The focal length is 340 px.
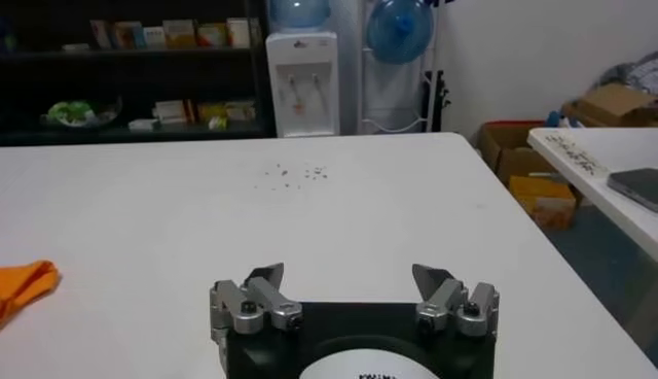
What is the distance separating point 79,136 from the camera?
1680 millimetres

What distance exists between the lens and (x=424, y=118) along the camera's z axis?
1.761 m

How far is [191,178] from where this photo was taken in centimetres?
55.8

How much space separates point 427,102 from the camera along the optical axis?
173.2 cm

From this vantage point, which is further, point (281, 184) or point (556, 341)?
point (281, 184)

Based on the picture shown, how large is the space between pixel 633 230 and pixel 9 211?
80.1cm

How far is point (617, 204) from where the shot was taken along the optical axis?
14.63 inches

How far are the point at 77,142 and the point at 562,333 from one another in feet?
6.829

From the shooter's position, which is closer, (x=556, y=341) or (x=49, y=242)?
(x=556, y=341)

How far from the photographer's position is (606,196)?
0.387 metres

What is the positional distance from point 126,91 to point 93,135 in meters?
0.309

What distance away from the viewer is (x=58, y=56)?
1517 millimetres

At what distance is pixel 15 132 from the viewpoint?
1.709 meters

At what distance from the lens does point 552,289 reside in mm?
326

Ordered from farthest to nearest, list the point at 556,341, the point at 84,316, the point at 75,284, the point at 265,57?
the point at 265,57 → the point at 75,284 → the point at 84,316 → the point at 556,341

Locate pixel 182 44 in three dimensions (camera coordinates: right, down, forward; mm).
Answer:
(-727, -704, 1616)

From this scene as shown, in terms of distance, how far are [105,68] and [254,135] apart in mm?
893

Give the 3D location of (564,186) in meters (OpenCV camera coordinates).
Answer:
(1.084, -0.019, 1.559)

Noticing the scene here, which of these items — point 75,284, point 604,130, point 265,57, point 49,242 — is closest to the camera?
point 75,284

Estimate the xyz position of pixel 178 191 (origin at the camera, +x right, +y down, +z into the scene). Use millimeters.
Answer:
(-241, 0, 523)

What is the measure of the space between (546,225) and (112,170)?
5.561ft

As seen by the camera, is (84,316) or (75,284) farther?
(75,284)

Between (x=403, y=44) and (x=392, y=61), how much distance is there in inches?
4.60
